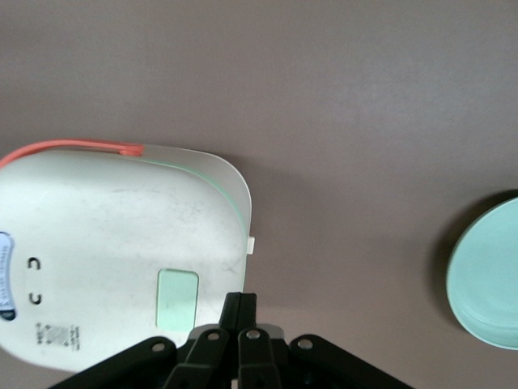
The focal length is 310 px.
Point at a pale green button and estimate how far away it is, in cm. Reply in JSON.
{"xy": [176, 296], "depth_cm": 20.0}
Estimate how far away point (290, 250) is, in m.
0.387
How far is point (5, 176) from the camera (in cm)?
19.1
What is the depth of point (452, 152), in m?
0.354
